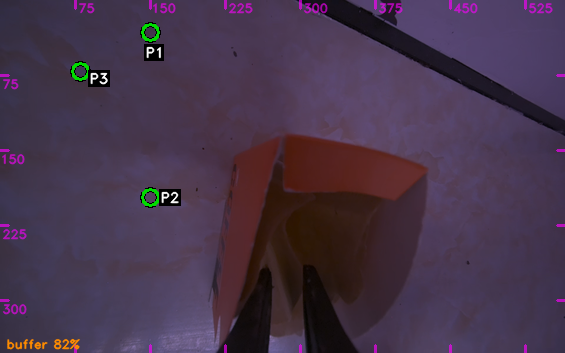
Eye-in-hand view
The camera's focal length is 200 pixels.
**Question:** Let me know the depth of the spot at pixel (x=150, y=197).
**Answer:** 138 mm

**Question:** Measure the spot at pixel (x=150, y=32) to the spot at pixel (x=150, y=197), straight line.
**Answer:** 106 mm

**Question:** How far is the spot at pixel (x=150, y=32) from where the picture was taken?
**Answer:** 135 mm

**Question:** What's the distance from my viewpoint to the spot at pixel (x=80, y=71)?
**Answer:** 124 mm

